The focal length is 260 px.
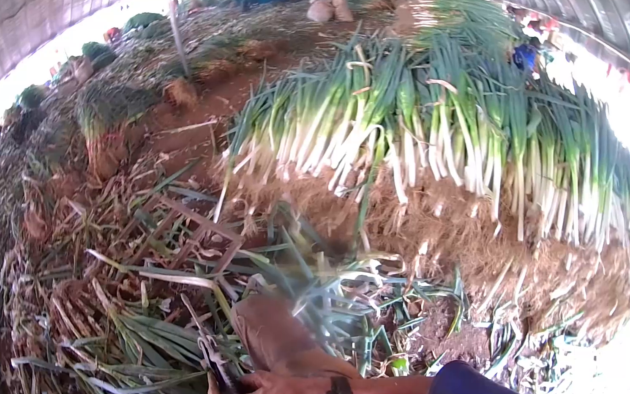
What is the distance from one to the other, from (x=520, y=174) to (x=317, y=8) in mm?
4957

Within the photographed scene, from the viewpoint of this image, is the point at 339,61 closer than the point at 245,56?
Yes

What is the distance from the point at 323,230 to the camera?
45.15 inches

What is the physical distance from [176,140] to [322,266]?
1.577 meters

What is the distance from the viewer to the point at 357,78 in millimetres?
1124

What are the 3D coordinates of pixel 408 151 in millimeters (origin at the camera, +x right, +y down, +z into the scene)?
(380, -184, 996)

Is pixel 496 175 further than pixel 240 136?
No

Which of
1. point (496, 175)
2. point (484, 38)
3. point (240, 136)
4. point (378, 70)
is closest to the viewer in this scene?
point (496, 175)

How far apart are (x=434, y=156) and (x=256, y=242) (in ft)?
3.005

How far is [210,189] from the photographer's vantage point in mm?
1487

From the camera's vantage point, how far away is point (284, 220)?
1.234m

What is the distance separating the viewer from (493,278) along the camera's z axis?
873 millimetres

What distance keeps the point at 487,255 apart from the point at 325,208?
707 mm

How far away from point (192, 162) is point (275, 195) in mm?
791

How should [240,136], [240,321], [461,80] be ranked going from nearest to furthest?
[240,321] → [461,80] → [240,136]

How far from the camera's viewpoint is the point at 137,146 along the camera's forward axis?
1798 mm

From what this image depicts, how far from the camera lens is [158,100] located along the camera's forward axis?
219.6 cm

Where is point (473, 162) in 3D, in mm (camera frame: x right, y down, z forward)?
(600, -134, 847)

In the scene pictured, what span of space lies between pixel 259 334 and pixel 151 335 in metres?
0.355

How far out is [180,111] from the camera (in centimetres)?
203.1

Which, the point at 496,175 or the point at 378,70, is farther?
the point at 378,70

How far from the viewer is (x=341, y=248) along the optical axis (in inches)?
44.63

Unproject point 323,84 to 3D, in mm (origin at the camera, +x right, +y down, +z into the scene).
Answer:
(46, -605, 1301)
